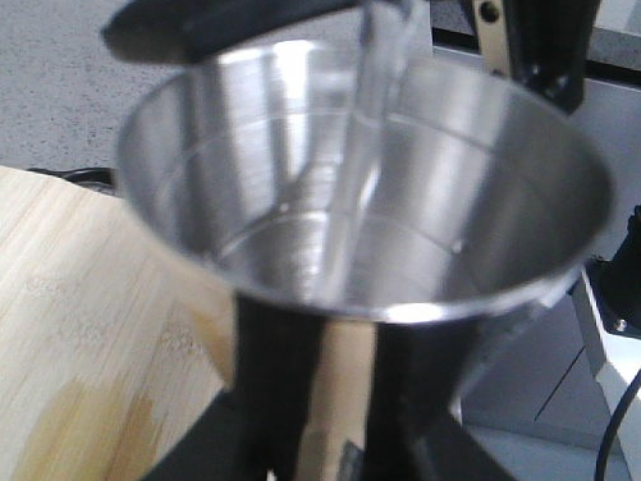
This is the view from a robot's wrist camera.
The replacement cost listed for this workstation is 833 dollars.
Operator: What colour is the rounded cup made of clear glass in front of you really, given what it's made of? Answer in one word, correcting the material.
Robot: Metal
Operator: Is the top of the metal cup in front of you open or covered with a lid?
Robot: The top of the cup is open.
Operator: the depth at the polished steel hourglass-shaped jigger at x=365, y=206? A rough figure will do. Reply in plain English.
Robot: About 12 centimeters from the camera.
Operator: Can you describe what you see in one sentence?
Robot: A shiny metal cup is very close to my camera, with a light wooden surface and a speckled grey area behind it.
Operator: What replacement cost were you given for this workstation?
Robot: The replacement cost is 833 dollars.
